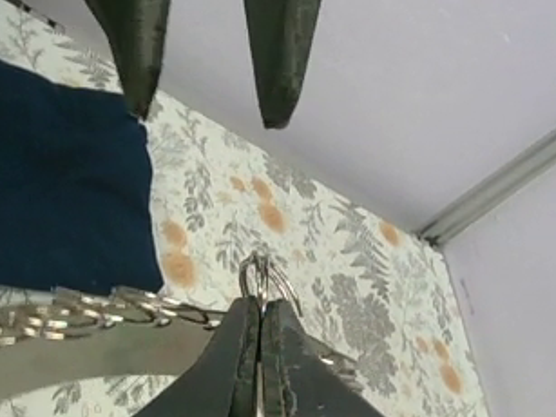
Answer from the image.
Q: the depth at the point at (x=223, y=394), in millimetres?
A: 92 mm
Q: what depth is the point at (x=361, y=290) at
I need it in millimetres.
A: 850 mm
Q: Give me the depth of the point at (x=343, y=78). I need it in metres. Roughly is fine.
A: 0.91 m
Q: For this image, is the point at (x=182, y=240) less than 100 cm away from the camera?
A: yes
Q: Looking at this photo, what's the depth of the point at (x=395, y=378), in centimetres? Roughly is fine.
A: 79 cm
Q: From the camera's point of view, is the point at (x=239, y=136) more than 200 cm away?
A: no
